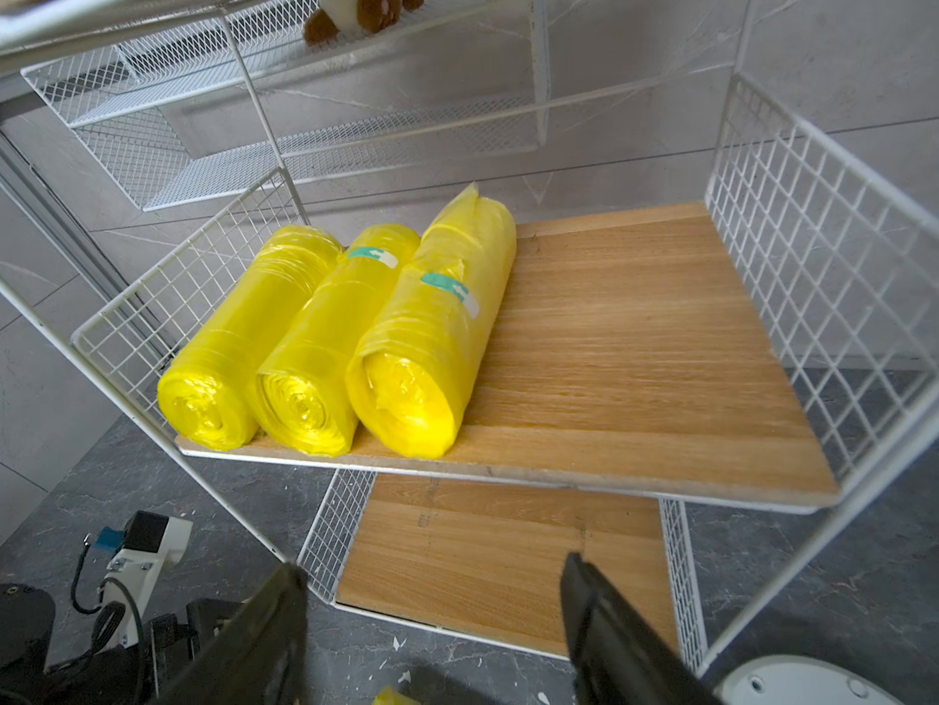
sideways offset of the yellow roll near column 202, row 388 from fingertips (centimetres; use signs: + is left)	+11
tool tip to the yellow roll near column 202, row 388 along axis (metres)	0.08
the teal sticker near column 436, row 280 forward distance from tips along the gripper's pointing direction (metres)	0.10
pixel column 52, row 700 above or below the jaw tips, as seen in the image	below
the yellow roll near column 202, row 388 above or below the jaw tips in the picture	above
